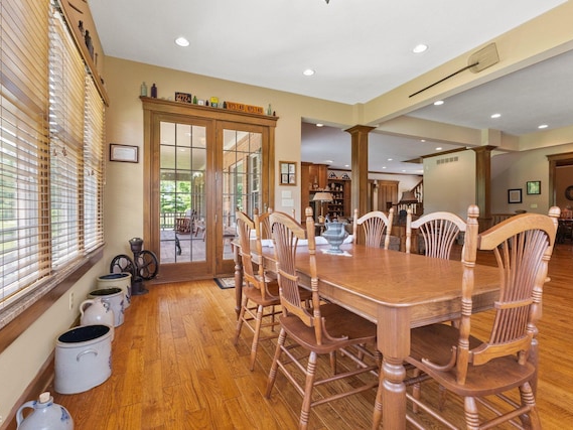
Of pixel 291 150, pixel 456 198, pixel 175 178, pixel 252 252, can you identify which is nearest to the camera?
pixel 252 252

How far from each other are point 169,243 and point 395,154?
7.65 metres

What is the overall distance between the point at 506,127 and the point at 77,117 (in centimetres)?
816

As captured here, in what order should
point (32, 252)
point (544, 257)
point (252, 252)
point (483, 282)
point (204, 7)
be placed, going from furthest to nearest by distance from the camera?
point (204, 7) → point (252, 252) → point (32, 252) → point (483, 282) → point (544, 257)

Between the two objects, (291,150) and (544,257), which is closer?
(544,257)

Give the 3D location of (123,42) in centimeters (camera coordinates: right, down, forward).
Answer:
(-187, -197, 319)

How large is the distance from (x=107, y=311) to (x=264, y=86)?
3.65 metres

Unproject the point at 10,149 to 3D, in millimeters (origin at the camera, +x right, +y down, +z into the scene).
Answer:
(-1272, -301, 1269)

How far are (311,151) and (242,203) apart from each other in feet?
15.5

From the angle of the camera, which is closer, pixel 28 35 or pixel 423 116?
pixel 28 35

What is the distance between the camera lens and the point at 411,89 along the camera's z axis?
13.6 feet

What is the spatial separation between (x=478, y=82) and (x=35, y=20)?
4211mm

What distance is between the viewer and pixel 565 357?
2034 mm

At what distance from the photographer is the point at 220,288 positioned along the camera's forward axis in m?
3.62

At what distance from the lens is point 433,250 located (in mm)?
2075

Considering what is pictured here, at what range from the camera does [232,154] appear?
13.8 feet

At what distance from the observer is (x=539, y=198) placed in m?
8.36

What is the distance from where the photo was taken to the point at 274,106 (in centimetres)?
446

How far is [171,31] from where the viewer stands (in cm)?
299

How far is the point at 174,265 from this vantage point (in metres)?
3.85

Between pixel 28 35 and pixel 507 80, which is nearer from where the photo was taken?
pixel 28 35

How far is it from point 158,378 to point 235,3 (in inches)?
121

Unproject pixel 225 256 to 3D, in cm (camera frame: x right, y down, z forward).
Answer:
(-92, 62, 421)
